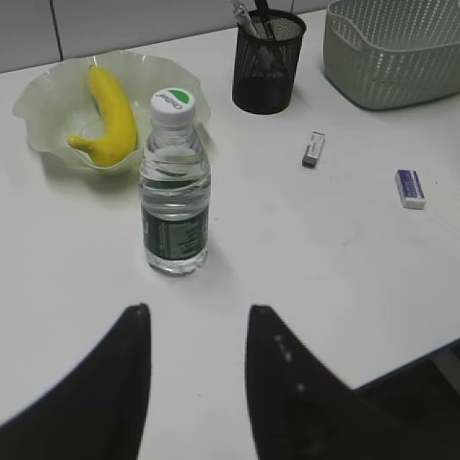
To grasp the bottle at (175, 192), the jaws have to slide left.
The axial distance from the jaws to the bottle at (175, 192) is 23 cm.
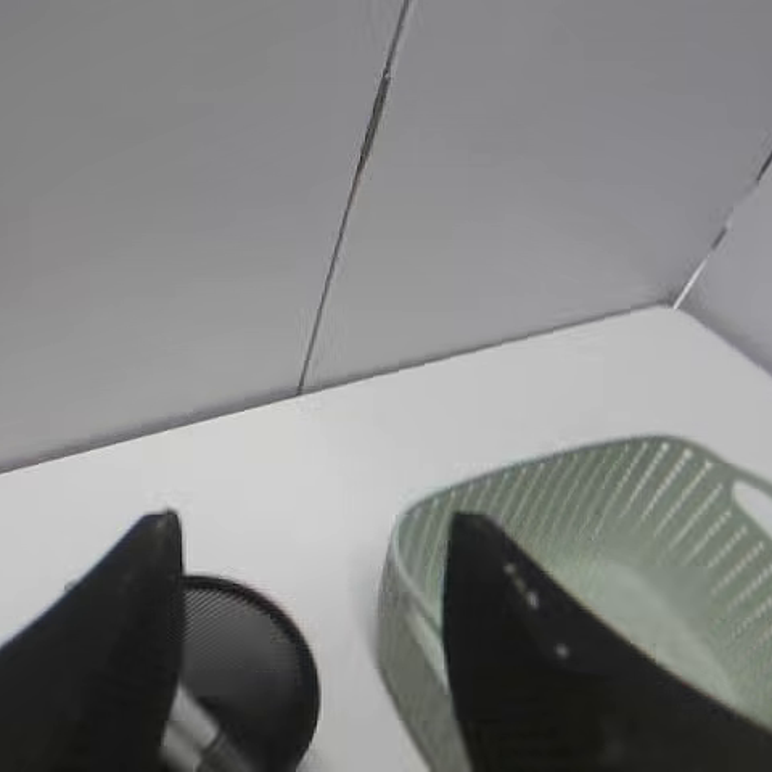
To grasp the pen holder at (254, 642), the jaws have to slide left.
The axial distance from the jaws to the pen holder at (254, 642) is 12 cm.
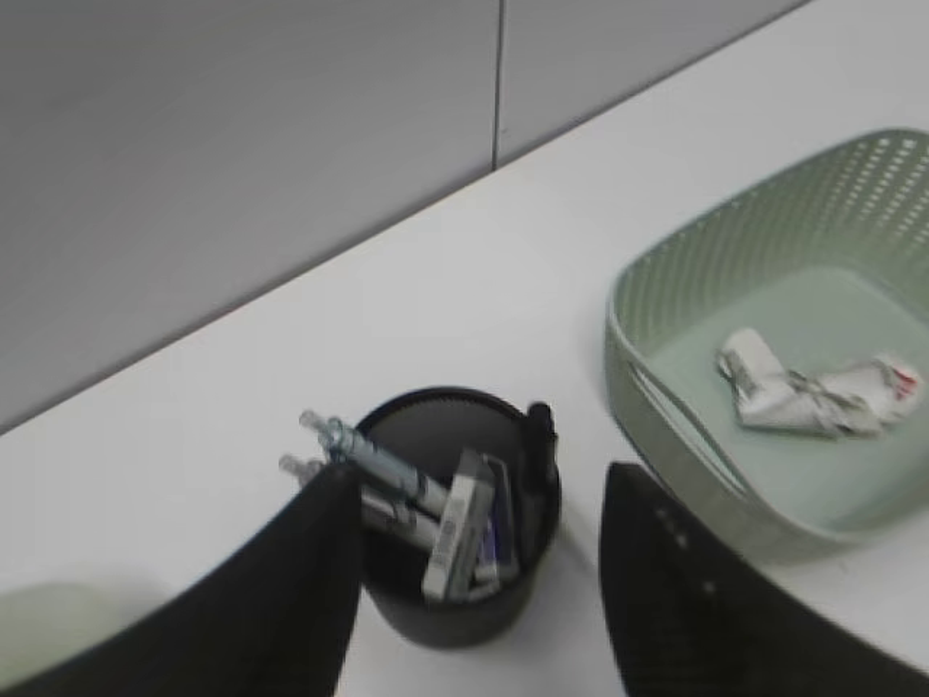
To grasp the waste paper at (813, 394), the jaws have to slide right.
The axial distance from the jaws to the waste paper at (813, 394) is 21 cm.
